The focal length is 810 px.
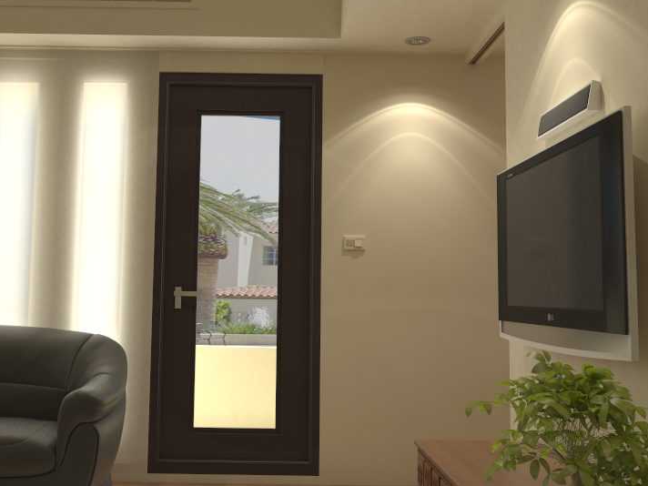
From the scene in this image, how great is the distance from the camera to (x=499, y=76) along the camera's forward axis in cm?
503

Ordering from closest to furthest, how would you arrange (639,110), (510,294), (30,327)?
(639,110) < (510,294) < (30,327)

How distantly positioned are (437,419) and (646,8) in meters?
2.93

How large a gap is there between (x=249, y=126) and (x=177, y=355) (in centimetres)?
147

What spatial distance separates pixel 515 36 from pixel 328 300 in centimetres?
188

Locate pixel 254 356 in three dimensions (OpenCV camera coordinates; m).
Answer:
(-0.42, 0.68, 4.89)

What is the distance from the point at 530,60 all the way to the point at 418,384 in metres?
2.08

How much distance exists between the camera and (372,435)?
4.84 m

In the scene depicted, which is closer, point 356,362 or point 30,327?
point 30,327

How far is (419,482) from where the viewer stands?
3447 mm

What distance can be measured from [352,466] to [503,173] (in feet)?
6.82

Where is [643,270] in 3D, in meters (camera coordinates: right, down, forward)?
(0.99, 0.08, 2.58)

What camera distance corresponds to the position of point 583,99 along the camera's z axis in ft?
9.71

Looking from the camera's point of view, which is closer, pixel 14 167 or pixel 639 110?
pixel 639 110

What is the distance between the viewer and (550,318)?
3091mm

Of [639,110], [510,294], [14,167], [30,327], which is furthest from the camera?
[14,167]

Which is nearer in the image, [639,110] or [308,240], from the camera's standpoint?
[639,110]

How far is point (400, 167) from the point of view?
195 inches

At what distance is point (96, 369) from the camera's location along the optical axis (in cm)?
434

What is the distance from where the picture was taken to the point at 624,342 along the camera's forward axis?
8.15 feet

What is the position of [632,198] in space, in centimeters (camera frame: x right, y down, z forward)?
(92, -13, 246)

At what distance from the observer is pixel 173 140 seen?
16.1 feet

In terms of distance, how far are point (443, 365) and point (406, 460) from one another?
597 mm
